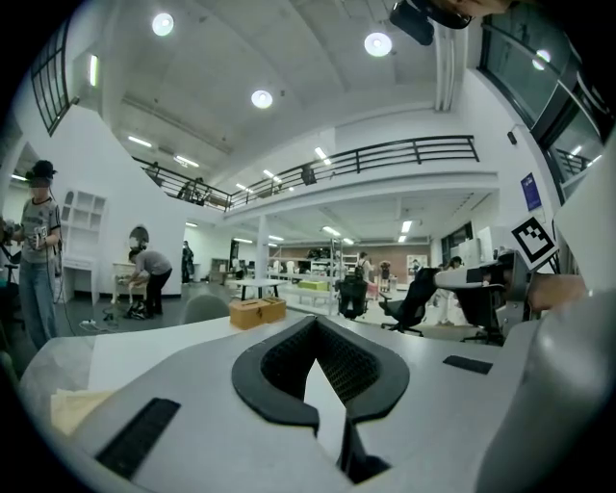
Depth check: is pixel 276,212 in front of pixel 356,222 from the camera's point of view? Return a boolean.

true

